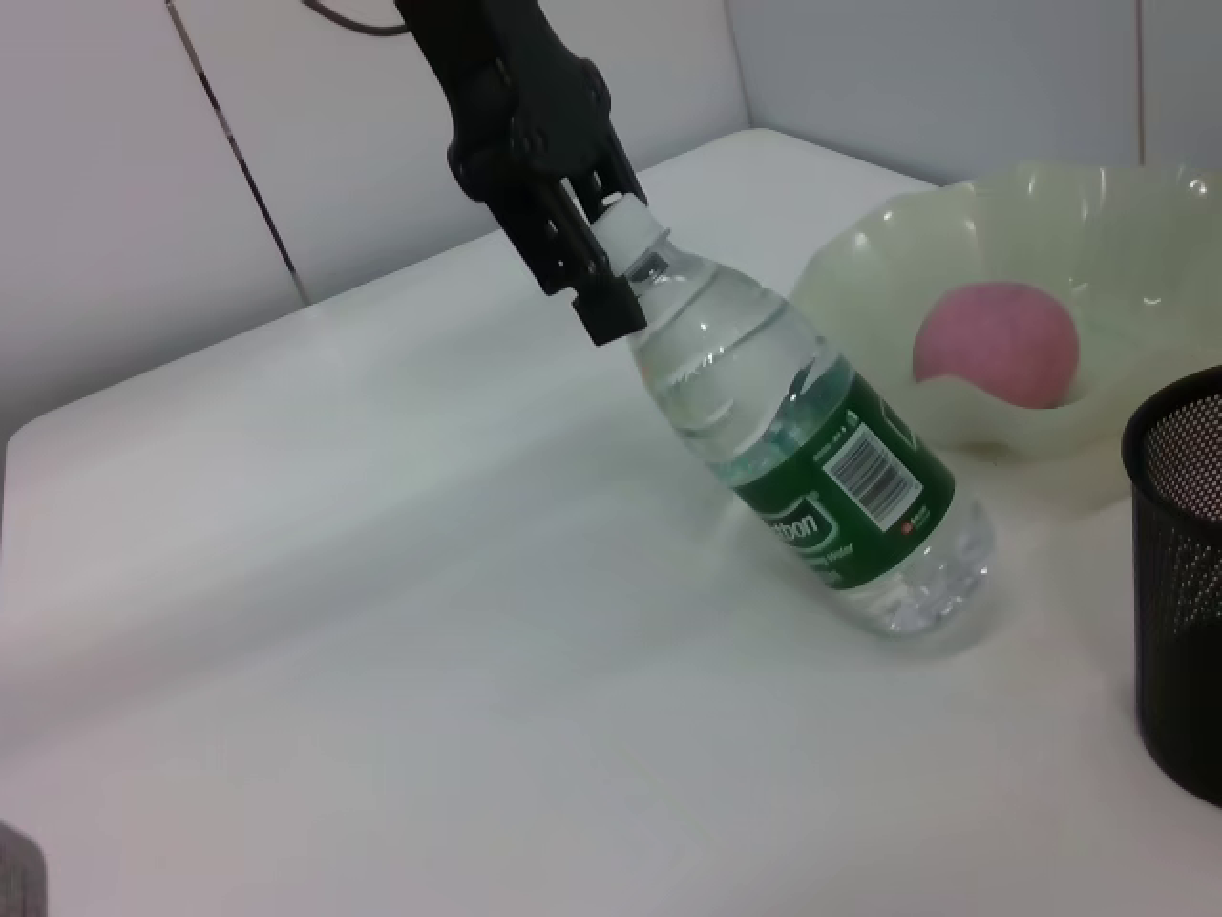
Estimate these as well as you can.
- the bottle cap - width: 1.8 centimetres
